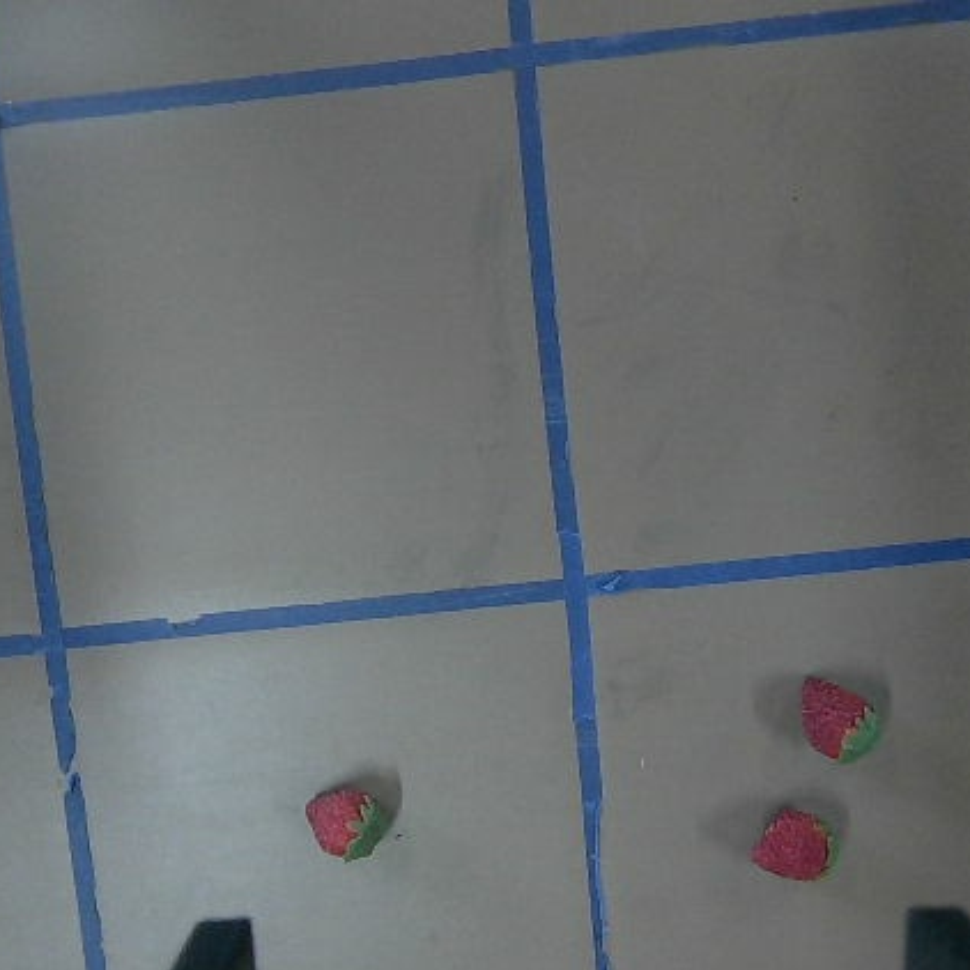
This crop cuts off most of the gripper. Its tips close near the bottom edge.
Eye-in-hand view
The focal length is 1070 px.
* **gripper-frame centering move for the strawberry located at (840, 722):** Right: 5.4 inches; down: 1.9 inches
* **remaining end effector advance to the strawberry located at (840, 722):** 11.9 inches
